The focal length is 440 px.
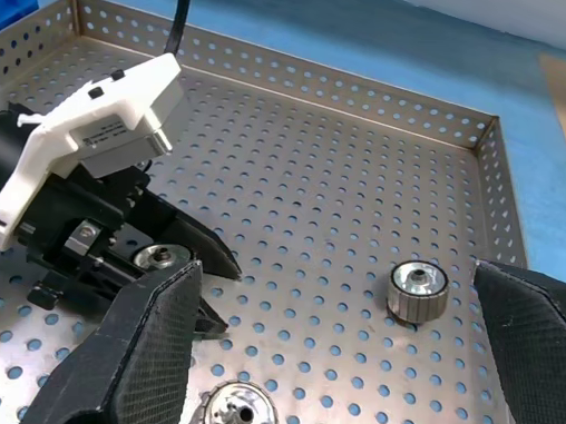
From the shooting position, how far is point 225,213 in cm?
30.0

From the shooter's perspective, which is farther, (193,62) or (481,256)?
(193,62)

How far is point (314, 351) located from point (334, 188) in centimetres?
13.9

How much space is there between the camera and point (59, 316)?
0.224 m

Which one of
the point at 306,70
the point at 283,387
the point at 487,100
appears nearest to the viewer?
the point at 283,387

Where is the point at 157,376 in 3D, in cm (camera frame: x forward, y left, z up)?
(7.3, 2.1, -2.8)

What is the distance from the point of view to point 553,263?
328 mm

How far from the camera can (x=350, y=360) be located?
24.2 cm

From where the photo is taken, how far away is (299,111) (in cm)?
40.3

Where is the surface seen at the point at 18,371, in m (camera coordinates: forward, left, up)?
(0.203, 0.125, -0.076)

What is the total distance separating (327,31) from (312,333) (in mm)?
388

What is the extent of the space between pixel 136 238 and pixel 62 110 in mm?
124

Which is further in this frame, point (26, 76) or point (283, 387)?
point (26, 76)

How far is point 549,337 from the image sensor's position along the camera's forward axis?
0.072 m

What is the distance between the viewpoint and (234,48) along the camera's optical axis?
401 mm

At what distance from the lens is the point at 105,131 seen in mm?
157

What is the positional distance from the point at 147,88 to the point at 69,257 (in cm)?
8.9

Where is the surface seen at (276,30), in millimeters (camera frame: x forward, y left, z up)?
(493, 7, 203)

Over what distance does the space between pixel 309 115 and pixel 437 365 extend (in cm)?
24.5

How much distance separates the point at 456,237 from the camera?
0.327 meters

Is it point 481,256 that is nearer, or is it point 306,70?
point 481,256

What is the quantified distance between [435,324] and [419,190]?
125 mm

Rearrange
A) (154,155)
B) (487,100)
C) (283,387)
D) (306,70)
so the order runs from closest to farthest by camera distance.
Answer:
(154,155) < (283,387) < (306,70) < (487,100)
